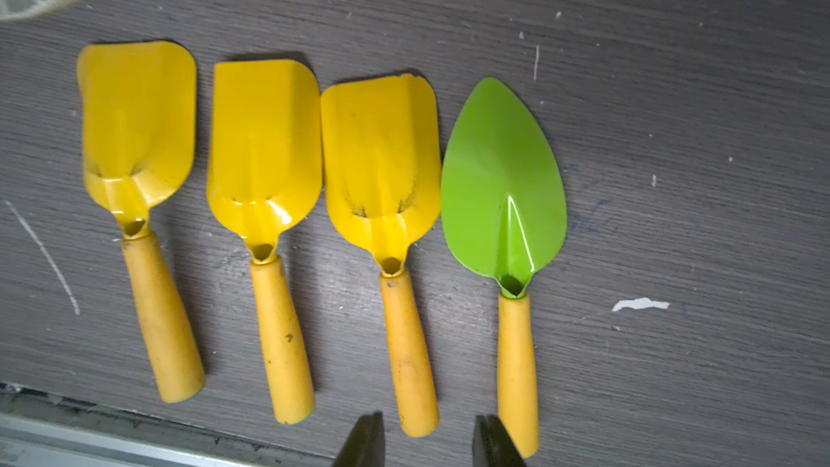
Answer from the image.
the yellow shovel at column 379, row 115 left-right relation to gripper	left
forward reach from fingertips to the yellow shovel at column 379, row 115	14 centimeters
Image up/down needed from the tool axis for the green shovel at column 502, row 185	up
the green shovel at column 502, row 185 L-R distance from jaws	3 centimeters right
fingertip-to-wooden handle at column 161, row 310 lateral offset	16 centimeters left
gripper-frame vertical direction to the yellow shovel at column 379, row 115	up
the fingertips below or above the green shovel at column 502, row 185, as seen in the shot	below
